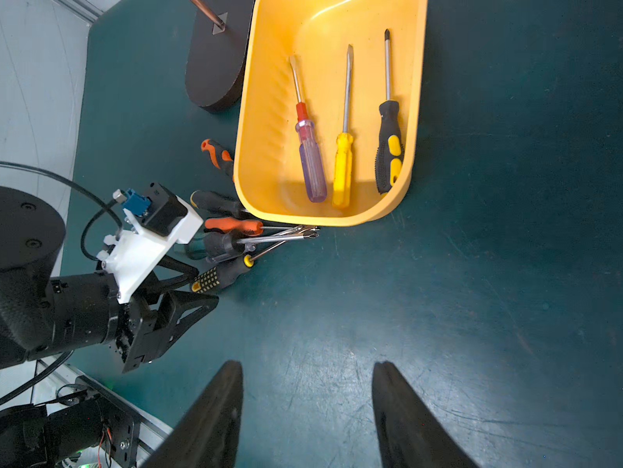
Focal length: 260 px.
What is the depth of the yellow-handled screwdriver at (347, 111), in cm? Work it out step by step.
True size ≈ 16.6 cm
Opposite edges: (340, 208), (352, 47)
Apparent size = sqrt((352 - 340)^2 + (208 - 47)^2) = 161 px
Depth = focal length * true size / apparent size = 260 * 16.6 / 161 = 26.8 cm
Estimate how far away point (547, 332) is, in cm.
18.5
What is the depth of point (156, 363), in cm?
37.9
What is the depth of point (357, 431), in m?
0.24
